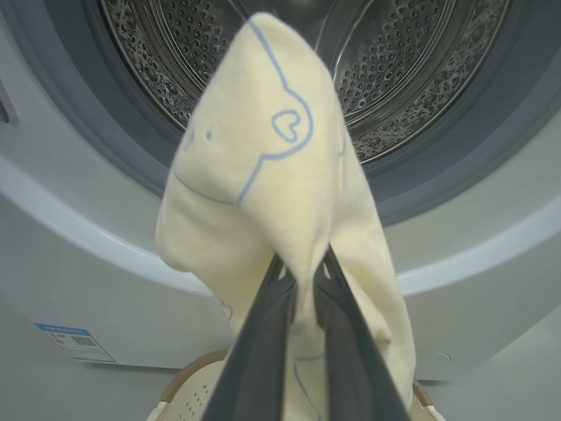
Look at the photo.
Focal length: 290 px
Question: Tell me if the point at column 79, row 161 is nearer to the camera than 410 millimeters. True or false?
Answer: True.

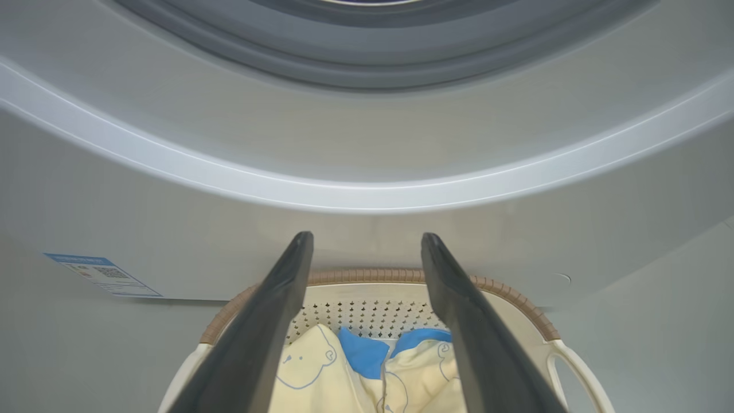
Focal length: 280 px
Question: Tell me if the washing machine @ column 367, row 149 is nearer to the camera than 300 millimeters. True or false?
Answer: True.

